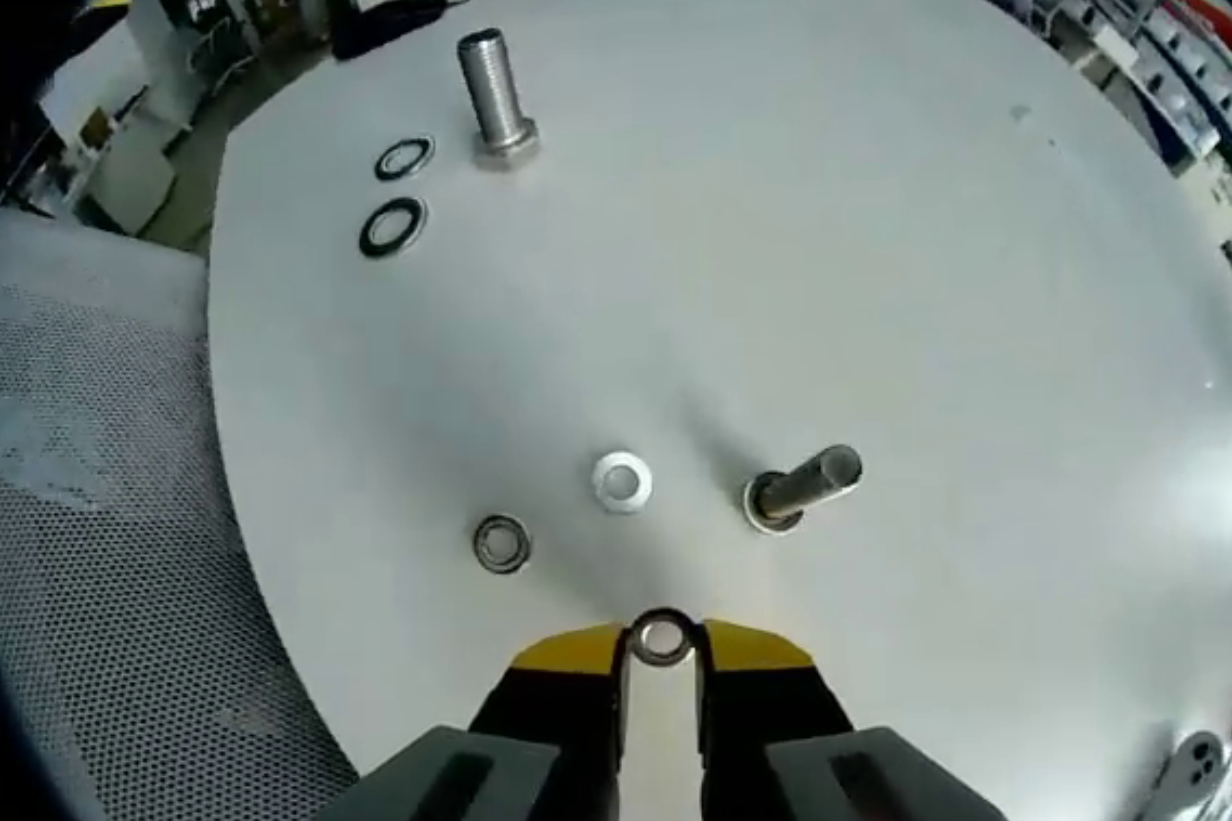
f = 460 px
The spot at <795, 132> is 0.0 centimetres above the table.
